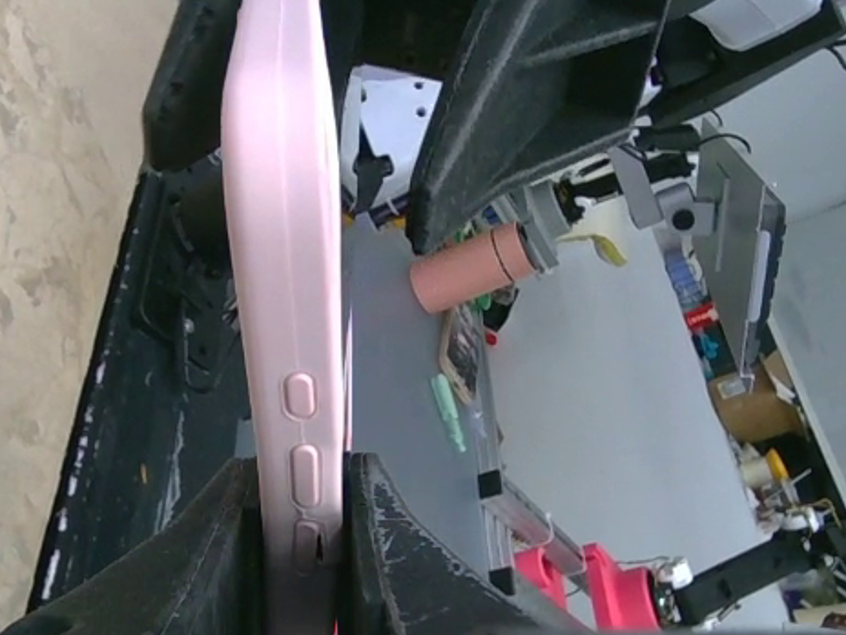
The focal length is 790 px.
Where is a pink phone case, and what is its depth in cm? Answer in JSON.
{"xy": [285, 258], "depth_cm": 8.8}
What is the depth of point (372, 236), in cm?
85.9
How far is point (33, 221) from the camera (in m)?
0.436
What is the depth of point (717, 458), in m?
2.600
